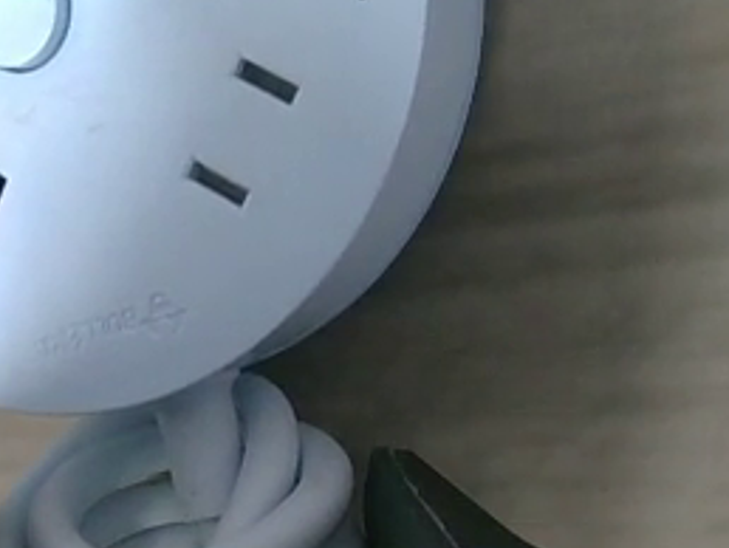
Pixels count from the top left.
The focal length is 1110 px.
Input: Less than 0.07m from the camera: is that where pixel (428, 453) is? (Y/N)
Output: N
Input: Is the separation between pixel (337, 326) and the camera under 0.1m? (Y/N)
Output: N
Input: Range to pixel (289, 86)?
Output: 0.122m
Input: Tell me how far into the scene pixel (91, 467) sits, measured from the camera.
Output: 0.137m
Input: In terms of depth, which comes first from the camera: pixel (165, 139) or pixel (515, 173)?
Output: Pixel (165, 139)
